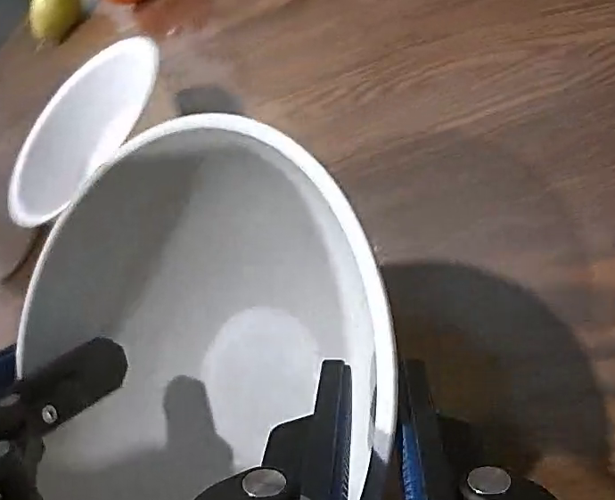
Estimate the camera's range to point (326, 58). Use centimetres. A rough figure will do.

around 27 cm

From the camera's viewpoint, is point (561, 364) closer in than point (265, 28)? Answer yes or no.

yes

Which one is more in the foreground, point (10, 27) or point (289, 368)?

point (289, 368)

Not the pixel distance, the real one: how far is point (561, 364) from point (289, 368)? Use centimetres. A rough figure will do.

around 8 cm

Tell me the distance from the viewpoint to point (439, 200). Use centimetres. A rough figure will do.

around 20 cm

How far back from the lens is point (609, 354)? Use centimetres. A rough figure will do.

around 14 cm

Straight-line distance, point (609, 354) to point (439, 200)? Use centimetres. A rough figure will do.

around 8 cm

